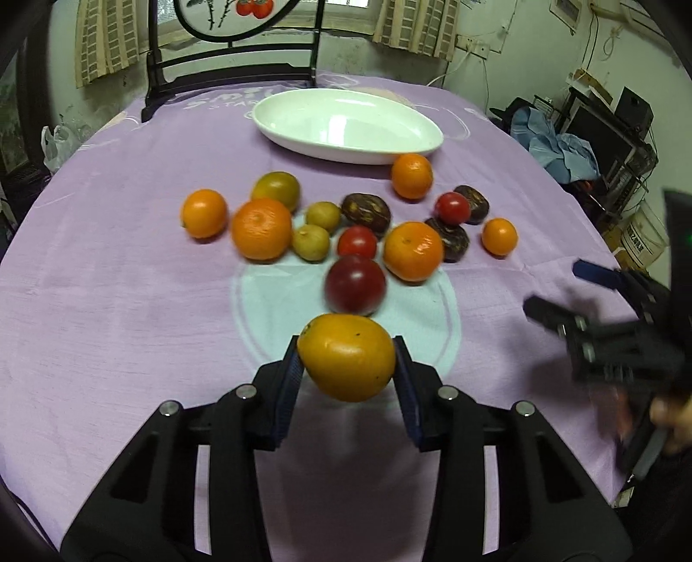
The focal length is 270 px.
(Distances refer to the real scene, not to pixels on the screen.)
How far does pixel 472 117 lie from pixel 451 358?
541 millimetres

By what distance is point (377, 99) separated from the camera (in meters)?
0.380

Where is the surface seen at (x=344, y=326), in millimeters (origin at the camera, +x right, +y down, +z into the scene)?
(0, 20, 99)

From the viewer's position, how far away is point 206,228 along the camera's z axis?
0.176m

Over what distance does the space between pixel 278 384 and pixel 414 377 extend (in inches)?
1.81

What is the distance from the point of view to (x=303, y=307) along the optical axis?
166 mm

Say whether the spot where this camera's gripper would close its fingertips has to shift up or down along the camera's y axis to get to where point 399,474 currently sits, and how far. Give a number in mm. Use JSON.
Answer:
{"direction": "down", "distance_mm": 72}

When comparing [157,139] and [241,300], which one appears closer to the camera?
[241,300]

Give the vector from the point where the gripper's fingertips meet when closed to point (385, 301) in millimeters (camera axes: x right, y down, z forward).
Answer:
(27, -16, 48)

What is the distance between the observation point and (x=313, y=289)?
17.5 centimetres

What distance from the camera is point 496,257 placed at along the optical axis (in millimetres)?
223

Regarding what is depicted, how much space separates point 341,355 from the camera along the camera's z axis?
0.306ft

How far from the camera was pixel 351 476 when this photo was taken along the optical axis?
108mm

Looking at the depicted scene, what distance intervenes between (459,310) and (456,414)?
13.0 centimetres

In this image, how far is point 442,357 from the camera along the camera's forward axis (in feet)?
0.516

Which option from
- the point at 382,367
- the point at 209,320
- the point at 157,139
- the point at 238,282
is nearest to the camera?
the point at 382,367

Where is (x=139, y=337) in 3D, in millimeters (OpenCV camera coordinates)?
(-135, 41, 132)

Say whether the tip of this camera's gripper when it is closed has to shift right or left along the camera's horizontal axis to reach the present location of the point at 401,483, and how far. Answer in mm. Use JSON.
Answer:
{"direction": "right", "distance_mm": 30}

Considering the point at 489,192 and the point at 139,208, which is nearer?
the point at 139,208

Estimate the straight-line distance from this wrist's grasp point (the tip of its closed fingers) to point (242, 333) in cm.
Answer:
6.4

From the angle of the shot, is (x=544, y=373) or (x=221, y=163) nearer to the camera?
(x=544, y=373)

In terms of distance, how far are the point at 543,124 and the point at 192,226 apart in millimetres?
1372

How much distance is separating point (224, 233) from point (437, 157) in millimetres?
288

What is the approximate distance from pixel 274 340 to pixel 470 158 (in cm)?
36.5

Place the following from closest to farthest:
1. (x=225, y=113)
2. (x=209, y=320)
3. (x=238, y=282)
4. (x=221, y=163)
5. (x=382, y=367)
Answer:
1. (x=382, y=367)
2. (x=209, y=320)
3. (x=238, y=282)
4. (x=221, y=163)
5. (x=225, y=113)

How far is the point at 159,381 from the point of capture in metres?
0.120

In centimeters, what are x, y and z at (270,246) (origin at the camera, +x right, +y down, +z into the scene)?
(-4.9, -1.9, 17.1)
